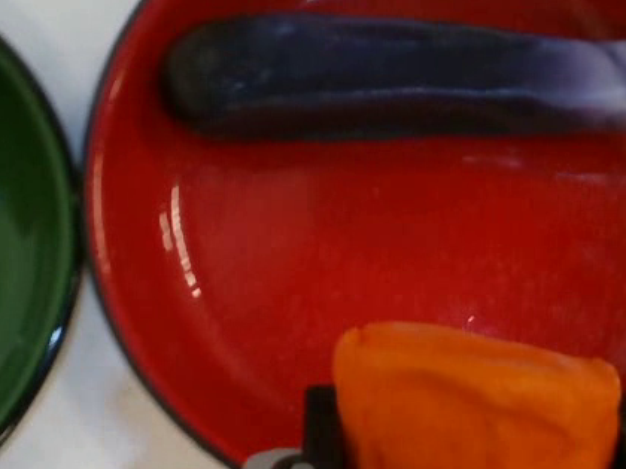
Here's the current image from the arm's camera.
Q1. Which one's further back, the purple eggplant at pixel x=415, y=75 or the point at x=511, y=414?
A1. The purple eggplant at pixel x=415, y=75

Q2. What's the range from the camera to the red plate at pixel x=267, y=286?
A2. Approximately 14in

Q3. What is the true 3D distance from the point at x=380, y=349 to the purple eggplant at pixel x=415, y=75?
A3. Approximately 7in

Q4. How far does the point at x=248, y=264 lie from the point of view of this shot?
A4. Approximately 14in

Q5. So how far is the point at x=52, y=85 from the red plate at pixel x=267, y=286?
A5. Approximately 5in

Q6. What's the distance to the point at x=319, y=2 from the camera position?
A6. Approximately 15in

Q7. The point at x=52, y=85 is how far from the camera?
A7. Approximately 15in

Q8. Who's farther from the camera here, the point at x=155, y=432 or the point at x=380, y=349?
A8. The point at x=155, y=432

